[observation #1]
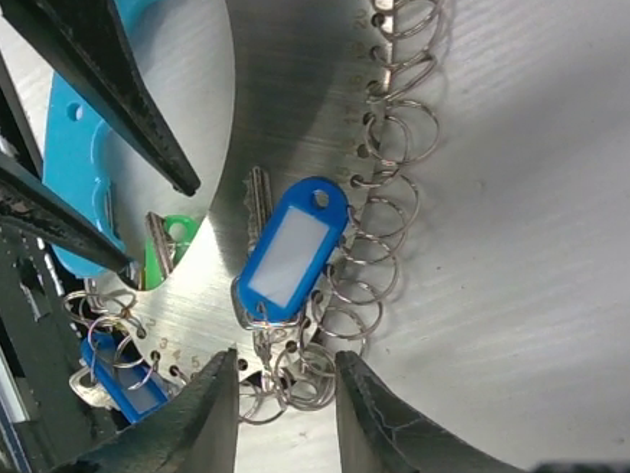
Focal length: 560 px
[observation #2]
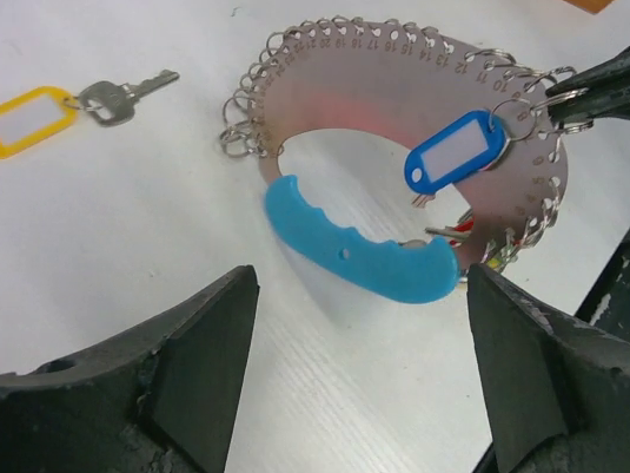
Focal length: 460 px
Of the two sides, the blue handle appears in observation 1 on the left.
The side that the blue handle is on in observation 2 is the right.
